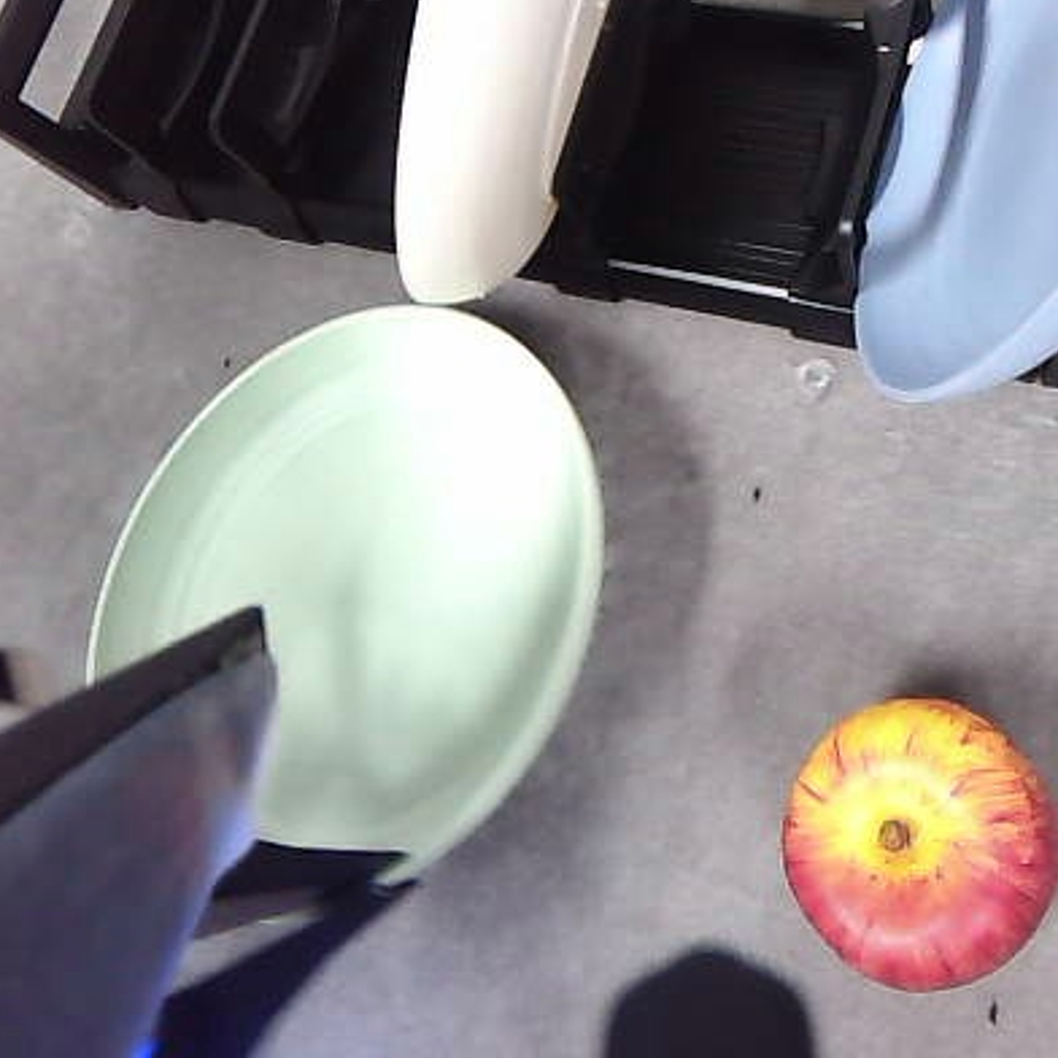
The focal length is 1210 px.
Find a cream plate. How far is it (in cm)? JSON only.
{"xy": [514, 20], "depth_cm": 27.9}
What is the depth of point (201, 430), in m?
0.436
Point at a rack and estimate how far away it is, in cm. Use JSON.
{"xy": [724, 117], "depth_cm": 43.9}
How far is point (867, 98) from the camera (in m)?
0.420
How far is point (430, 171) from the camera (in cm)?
29.0
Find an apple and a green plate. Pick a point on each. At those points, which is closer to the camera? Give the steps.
Apple: at (919, 846), depth ≈ 30.2 cm
Green plate: at (360, 557), depth ≈ 42.9 cm
Compare the depths: 30.2 < 42.9
Answer: apple
